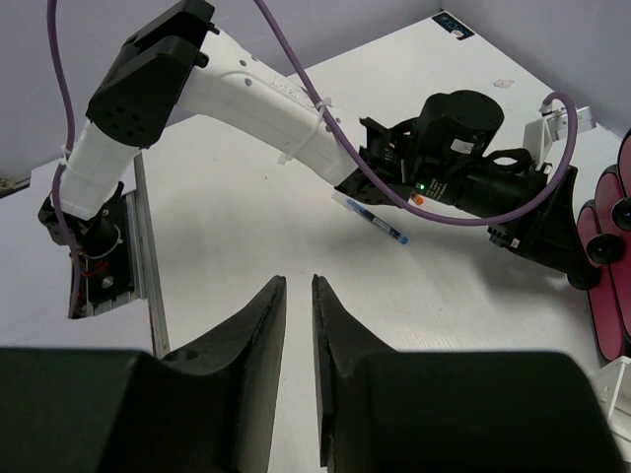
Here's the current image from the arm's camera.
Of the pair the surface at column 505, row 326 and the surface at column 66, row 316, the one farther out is the surface at column 66, row 316.
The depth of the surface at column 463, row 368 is 3.4 centimetres.
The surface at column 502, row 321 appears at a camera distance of 44.9 centimetres.
